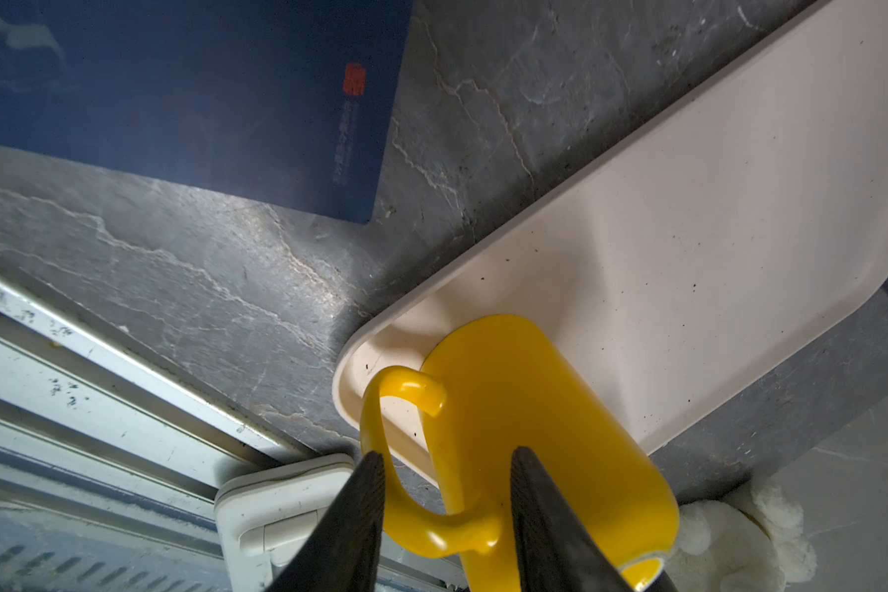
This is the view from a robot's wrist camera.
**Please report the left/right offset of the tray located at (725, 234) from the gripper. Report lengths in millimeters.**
Right 168 mm

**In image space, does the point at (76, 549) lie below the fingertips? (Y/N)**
Y

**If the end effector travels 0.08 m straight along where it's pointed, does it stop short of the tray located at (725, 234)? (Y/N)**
Y

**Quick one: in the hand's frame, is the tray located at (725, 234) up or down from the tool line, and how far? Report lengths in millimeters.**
Up 22 mm

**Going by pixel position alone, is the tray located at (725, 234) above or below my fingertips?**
Above

